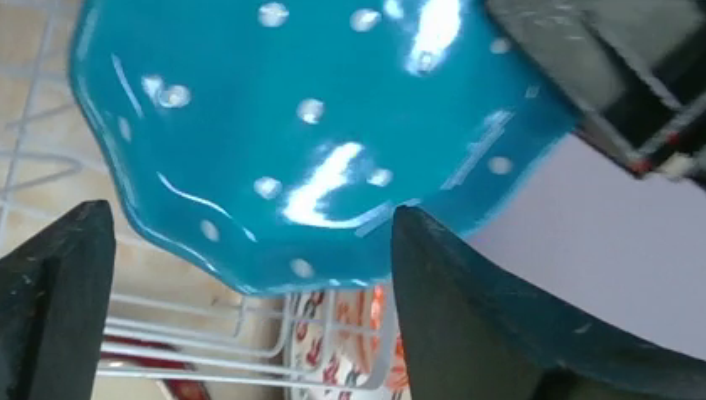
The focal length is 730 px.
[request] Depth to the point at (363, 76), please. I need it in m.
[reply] Around 0.233 m.
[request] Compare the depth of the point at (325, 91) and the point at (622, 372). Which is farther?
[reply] The point at (325, 91).
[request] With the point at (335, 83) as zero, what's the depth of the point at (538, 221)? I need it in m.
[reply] Around 0.615 m.
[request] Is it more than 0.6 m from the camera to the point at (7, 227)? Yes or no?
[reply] No.
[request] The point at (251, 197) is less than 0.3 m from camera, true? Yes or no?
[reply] Yes.
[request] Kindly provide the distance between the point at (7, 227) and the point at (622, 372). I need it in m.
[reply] Around 0.320 m.
